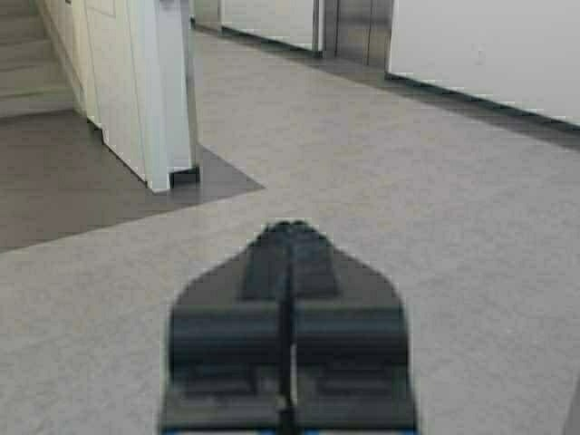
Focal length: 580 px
point (41, 160) or point (85, 322) farther away ... Point (41, 160).
foreground pick, point (60, 386) vs point (196, 257) ... Point (60, 386).
farther one between point (138, 153) and point (559, 412) ... Point (138, 153).
point (239, 165) depth estimate ... 344 cm.
